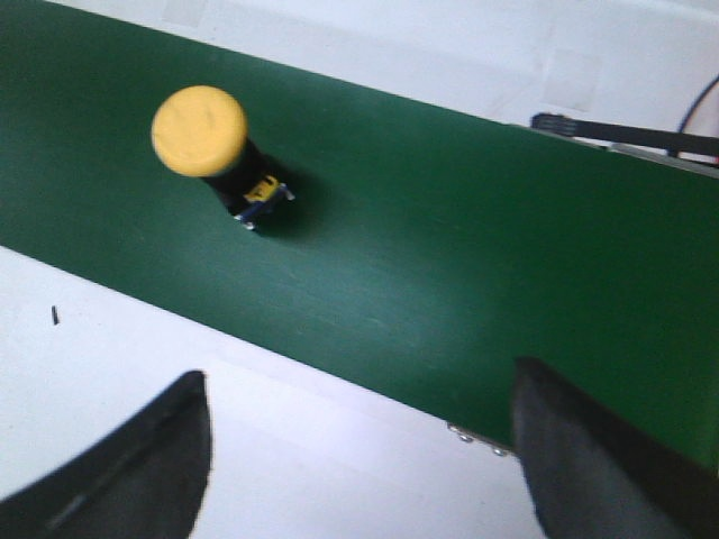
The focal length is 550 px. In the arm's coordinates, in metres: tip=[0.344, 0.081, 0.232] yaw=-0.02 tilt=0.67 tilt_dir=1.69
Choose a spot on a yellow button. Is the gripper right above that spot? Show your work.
Yellow button: at (200, 122)
Going straight down, the gripper lands at: (410, 422)
Offset right in the image ≈ -0.068 m
Offset up in the image ≈ 0.108 m
Image right, in the arm's axes = (cos(yaw), sin(yaw)) = (cos(-0.02), sin(-0.02)) = (1.000, -0.020)
Image up, in the arm's axes = (-sin(yaw), cos(yaw)) = (0.020, 1.000)
Move = offset right × image right + offset up × image up = -0.068 × (1.000, -0.020) + 0.108 × (0.020, 1.000) = (-0.066, 0.109) m
Goal = tip + move = (0.344, 0.081) + (-0.066, 0.109) = (0.278, 0.190) m
Distance to move = √((-0.066)² + 0.109²) = 0.127 m
Lined up (within 0.02 m)? 0.127 ≥ 0.02, so no
